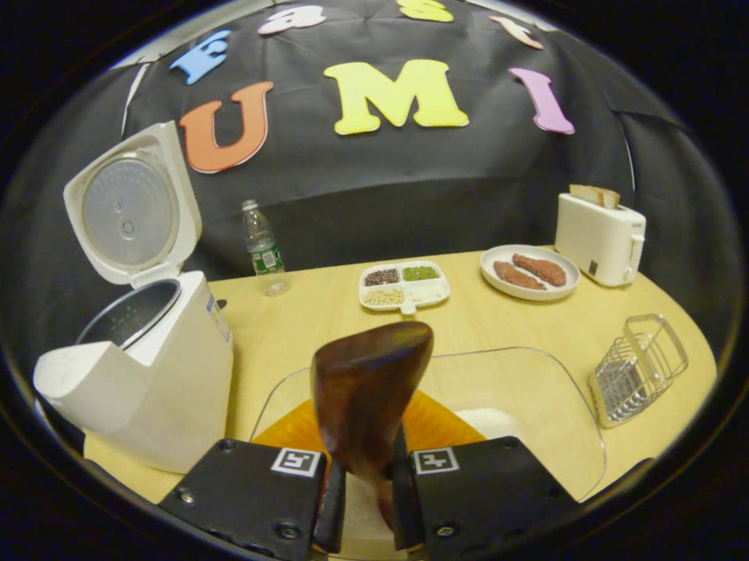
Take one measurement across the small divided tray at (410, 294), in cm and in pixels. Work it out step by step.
True size ≈ 16.8 cm
Edges: (358, 287), (449, 287)
Apparent size = 449 − 358 = 91 px
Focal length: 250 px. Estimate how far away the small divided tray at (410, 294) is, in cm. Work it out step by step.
Depth = focal length × true size ÷ apparent size = 250 × 16.8 ÷ 91 = 46.2 cm
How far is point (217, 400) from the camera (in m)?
0.20
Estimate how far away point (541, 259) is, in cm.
45.1
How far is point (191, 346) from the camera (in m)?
0.20
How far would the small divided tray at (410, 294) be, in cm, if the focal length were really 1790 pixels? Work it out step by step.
Depth = focal length × true size ÷ apparent size = 1790 × 16.8 ÷ 91 = 330.5 cm
